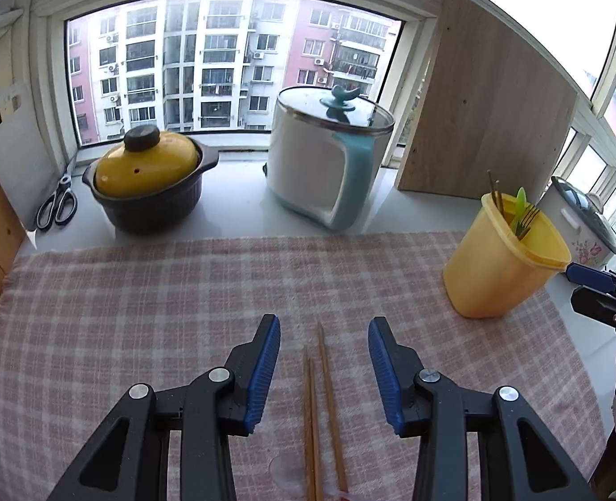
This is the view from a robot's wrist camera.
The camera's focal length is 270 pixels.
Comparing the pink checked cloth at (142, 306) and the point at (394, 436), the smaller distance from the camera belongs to the point at (394, 436).
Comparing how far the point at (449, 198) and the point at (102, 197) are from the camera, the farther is the point at (449, 198).
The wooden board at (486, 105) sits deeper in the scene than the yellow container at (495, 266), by 0.15 metres.
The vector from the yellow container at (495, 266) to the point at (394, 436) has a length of 0.21 metres.
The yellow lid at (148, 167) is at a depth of 0.27 metres.
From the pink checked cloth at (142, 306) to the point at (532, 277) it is 0.44 metres.
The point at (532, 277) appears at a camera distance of 0.23 metres.
